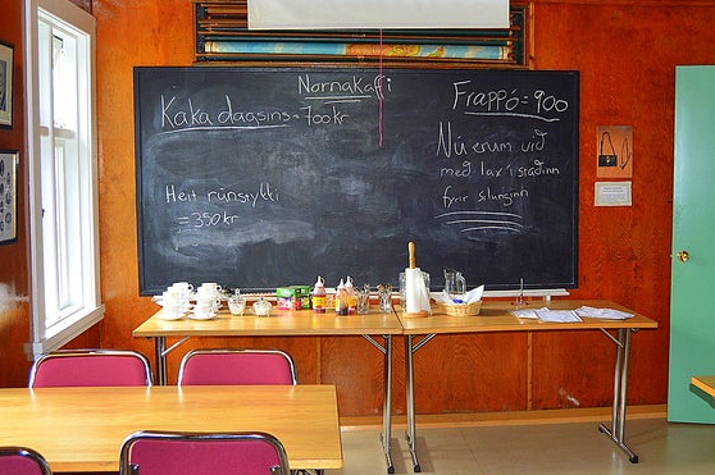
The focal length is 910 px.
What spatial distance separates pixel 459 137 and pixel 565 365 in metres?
1.60

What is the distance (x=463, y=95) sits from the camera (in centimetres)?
557

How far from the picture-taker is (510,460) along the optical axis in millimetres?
4879

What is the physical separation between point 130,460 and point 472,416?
3.53m

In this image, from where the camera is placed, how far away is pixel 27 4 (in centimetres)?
436

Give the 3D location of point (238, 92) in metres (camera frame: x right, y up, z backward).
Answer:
(-0.70, 0.86, -5.51)

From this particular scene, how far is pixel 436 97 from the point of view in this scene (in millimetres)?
5564

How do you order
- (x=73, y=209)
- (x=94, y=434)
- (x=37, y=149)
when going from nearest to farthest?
(x=94, y=434) < (x=37, y=149) < (x=73, y=209)

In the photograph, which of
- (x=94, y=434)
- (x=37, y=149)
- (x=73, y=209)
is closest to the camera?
(x=94, y=434)

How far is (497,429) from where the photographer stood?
18.0 ft

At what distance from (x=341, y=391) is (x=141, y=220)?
158cm

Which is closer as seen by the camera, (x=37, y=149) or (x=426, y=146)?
(x=37, y=149)

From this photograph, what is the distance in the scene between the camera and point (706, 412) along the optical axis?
5416 mm

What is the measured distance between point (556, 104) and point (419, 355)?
1.78 m

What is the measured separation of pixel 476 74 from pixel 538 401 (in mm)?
2091

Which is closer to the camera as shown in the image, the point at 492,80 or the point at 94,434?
the point at 94,434

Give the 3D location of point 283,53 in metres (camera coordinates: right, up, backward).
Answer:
(-0.43, 1.09, -5.50)

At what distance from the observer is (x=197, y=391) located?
3.38 m

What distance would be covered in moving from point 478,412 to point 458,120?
183 centimetres

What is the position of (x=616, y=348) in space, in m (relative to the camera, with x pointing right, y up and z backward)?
(1.60, -0.69, -5.53)

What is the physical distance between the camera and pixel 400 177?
5.58 metres

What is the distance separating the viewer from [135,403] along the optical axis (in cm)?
319
